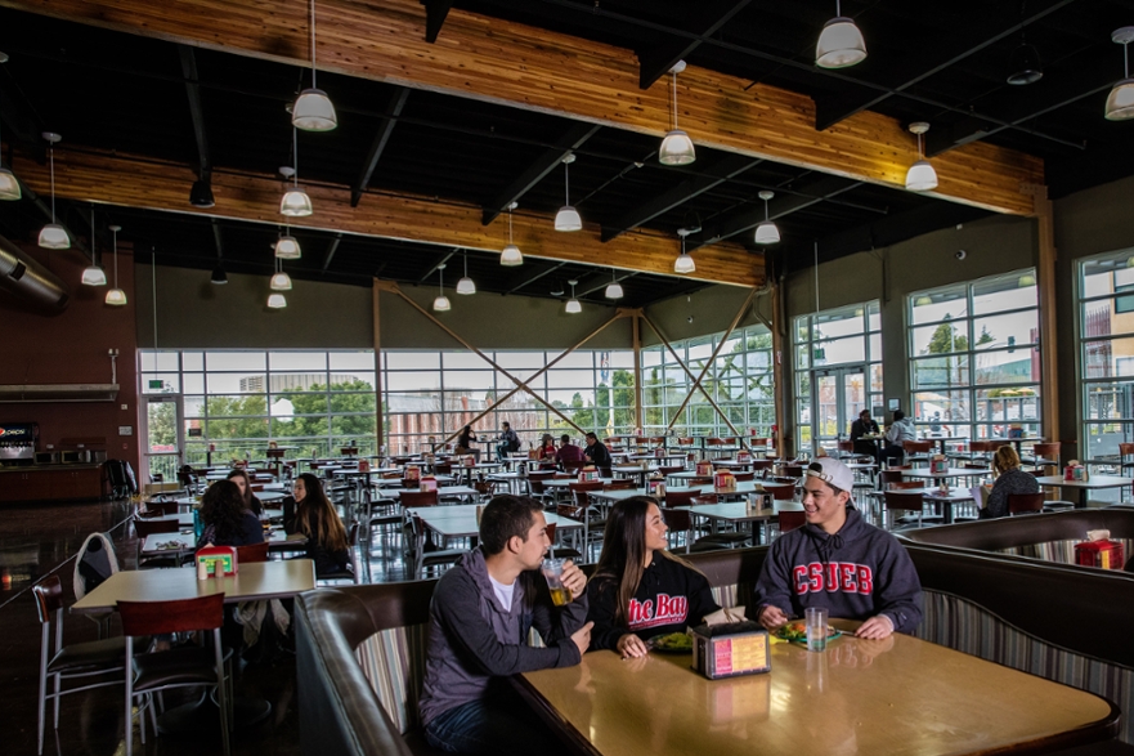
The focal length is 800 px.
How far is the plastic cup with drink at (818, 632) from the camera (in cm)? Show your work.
Edge pixels: (816, 607), (816, 651)
True size ≈ 12.5 cm
Size in pixels = 651 - 607 = 44 px
Distance from the camera = focal length · true size / size in pixels = 800 · 12.5 / 44 = 227.3 cm
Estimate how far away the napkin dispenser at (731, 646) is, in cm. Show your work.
Edge pixels: (692, 649), (769, 649)
True size ≈ 19.5 cm
Size in pixels = 769 - 692 = 77 px
Distance from the camera = focal length · true size / size in pixels = 800 · 19.5 / 77 = 202.6 cm
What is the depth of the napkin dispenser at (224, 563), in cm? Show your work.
Edge pixels: (195, 563), (238, 563)
True size ≈ 19.5 cm
Size in pixels = 238 - 195 = 43 px
Distance from the camera = focal length · true size / size in pixels = 800 · 19.5 / 43 = 362.8 cm
